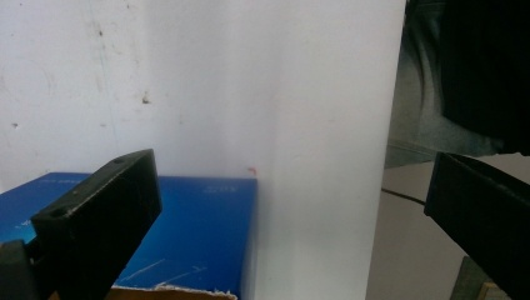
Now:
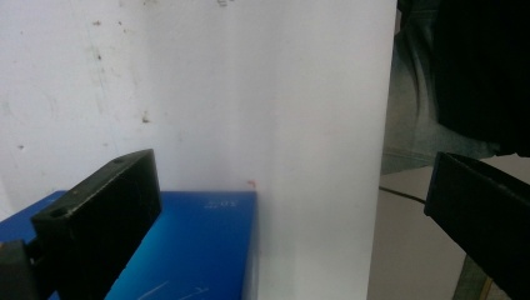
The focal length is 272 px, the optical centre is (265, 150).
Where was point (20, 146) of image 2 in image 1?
[14, 124]
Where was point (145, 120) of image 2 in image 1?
[145, 101]
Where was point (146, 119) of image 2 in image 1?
[147, 100]
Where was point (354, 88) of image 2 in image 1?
[360, 73]
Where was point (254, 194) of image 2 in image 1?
[254, 181]
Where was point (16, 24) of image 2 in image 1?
out of view
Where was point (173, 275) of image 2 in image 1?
[170, 254]
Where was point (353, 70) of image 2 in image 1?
[360, 55]
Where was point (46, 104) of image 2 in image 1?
[43, 81]
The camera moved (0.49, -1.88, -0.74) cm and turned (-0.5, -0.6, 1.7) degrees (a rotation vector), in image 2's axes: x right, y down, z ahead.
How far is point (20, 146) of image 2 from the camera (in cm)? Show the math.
Match in image 1: (14, 124)
Lens distortion: small
With the camera's turn undone = (14, 124) rotated by (0.5, 0.6, -1.7) degrees = (18, 129)
Shift in y = 129 − 146 = -17 px
Pixels from centre = 129 − 150 = -21 px
Depth = (focal length × move down − pixels from centre × move ahead) ÷ shift = (272 × (-1.88) − (-21) × (-0.74)) ÷ (-17) = (-511.36 − 15.54) ÷ (-17) = -526.9 ÷ (-17) = 31.0 cm
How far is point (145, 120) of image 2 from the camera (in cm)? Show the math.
Match in image 1: (145, 101)
Lens distortion: small
With the camera's turn undone = (145, 101) rotated by (0.5, 0.6, -1.7) degrees = (147, 102)
Shift in y = 102 − 120 = -18 px
Pixels from centre = 102 − 150 = -48 px
Depth = (focal length × move down − pixels from centre × move ahead) ÷ shift = (272 × (-1.88) − (-48) × (-0.74)) ÷ (-18) = (-511.36 − 35.52) ÷ (-18) = -546.88 ÷ (-18) = 30.4 cm
